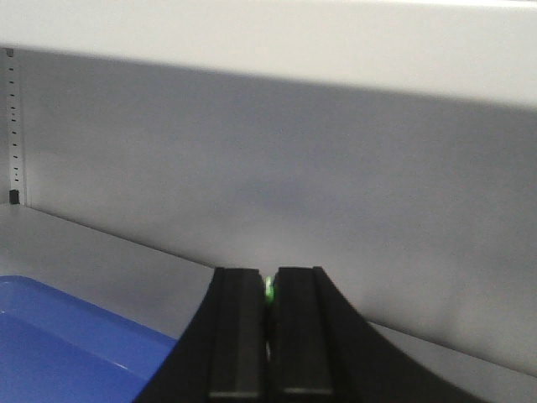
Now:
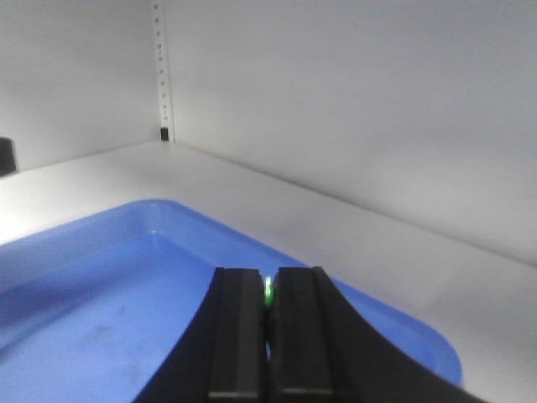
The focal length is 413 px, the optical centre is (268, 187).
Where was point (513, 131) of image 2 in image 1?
[330, 208]
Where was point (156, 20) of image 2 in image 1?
[10, 82]
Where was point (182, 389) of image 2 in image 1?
on the gripper
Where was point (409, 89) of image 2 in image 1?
[254, 170]
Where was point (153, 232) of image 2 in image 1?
[3, 312]
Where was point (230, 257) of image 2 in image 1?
[88, 333]
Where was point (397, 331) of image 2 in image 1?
hidden
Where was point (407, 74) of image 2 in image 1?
[252, 158]
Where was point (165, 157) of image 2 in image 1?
[15, 223]
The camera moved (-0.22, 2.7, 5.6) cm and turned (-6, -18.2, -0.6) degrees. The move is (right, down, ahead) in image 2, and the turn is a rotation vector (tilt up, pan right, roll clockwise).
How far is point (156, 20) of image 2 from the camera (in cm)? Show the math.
In image 1: (10, 82)
Lens distortion: small
With the camera's turn undone = (10, 82) rotated by (6, 18.2, 0.6) degrees = (163, 49)
Shift in y = 49 − 20 = 29 px
Pixels from centre = 49 − 187 = -138 px
Depth = (focal length × move down − pixels from centre × move ahead) ÷ shift = (413 × 2.7 − (-138) × 5.6) ÷ 29 = (1115.1 − (-772.8)) ÷ 29 = 1887.9 ÷ 29 = 65.1 cm
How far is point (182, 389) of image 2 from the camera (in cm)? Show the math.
In image 1: it moves with the camera, so can't triangulate
Depth ≈ 6.6 cm
